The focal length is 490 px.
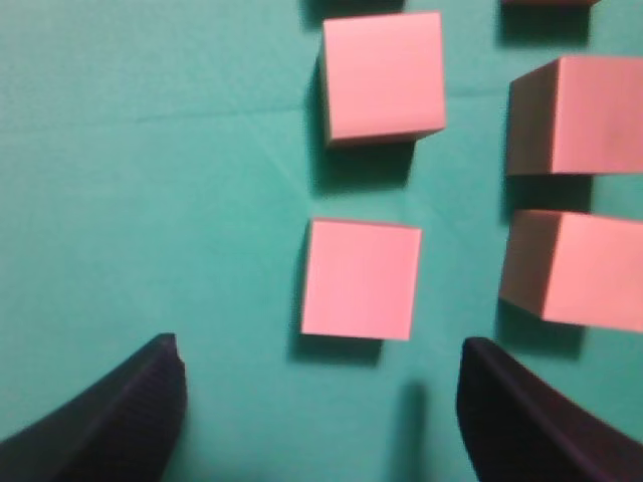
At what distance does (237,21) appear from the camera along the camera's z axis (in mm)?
157

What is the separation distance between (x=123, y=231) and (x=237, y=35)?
7.3 centimetres

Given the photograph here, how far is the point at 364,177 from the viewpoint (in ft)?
0.532

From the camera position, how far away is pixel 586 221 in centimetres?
13.5

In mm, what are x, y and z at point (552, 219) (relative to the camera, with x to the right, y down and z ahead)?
(64, -1, 139)

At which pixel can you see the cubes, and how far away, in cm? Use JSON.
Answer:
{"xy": [360, 278], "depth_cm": 13.7}

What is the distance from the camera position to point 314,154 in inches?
6.34

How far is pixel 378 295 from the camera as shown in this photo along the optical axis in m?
0.137

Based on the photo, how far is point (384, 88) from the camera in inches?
5.13

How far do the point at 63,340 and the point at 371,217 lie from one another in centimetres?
10.8

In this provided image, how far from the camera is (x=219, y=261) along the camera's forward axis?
16.3cm

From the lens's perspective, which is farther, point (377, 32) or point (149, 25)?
point (149, 25)

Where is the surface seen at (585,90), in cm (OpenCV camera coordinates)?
(7.0, -3.5, 13.3)

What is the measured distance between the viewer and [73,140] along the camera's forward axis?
6.21 inches

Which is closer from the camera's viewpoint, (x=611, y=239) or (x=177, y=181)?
(x=611, y=239)

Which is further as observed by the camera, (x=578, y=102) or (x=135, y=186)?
(x=135, y=186)

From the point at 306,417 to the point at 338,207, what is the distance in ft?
0.236
